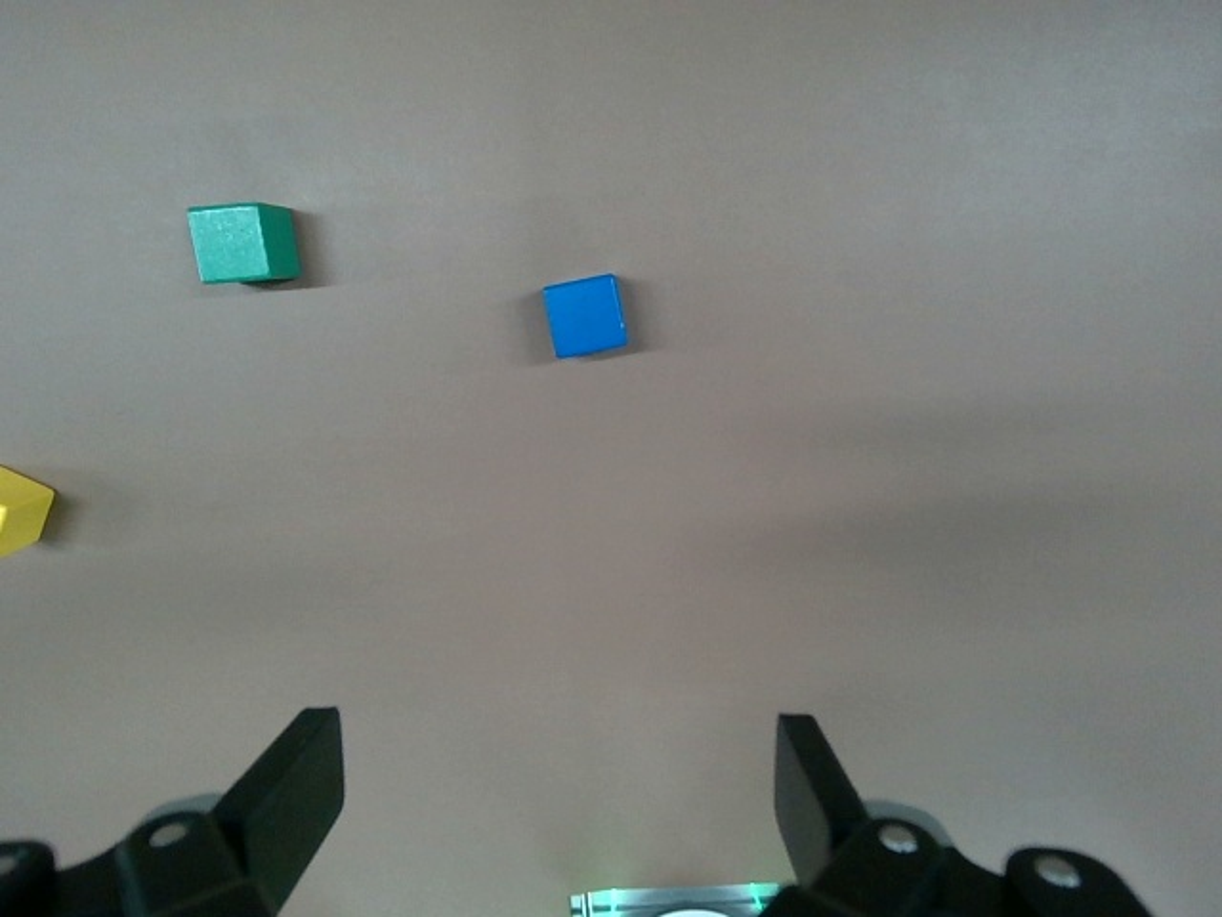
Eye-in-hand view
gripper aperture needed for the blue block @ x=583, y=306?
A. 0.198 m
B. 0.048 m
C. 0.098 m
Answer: B
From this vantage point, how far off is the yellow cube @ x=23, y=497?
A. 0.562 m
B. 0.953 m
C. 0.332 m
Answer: A
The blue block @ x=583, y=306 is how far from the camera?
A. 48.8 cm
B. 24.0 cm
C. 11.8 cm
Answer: A
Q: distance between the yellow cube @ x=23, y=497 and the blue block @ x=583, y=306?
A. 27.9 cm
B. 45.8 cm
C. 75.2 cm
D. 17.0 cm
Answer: B
